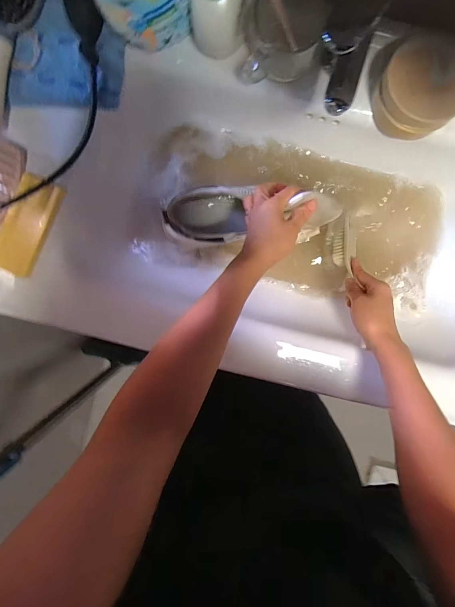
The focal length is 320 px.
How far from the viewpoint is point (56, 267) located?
47.2cm

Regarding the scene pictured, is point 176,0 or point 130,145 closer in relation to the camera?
point 176,0

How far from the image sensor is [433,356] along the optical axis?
1.658ft

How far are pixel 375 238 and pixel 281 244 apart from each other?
0.818 ft

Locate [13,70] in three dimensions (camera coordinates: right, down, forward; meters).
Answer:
(-0.272, -0.300, 0.402)

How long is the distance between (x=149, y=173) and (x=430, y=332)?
53.2cm

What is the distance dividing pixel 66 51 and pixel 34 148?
13.3cm

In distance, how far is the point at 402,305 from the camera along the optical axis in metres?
0.52

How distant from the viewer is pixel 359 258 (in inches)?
20.22

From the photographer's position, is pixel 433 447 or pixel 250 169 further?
pixel 250 169

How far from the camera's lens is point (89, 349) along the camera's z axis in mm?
1225

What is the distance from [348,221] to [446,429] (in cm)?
31.7

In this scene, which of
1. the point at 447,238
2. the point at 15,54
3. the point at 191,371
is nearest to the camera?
the point at 191,371

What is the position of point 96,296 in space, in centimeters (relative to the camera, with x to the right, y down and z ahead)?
(-19.9, -1.5, 51.1)

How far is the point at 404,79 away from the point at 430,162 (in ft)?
0.71

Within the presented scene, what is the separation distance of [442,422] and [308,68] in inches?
17.54

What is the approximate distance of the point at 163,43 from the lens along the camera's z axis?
388mm

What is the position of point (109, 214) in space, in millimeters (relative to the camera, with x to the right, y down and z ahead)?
(-180, -140, 495)

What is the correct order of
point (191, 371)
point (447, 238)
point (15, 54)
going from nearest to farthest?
point (191, 371) < point (15, 54) < point (447, 238)

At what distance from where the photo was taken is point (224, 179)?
1.693 ft

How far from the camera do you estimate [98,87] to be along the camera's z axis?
412 mm

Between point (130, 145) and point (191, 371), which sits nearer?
point (191, 371)

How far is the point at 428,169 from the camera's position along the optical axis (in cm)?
50.5
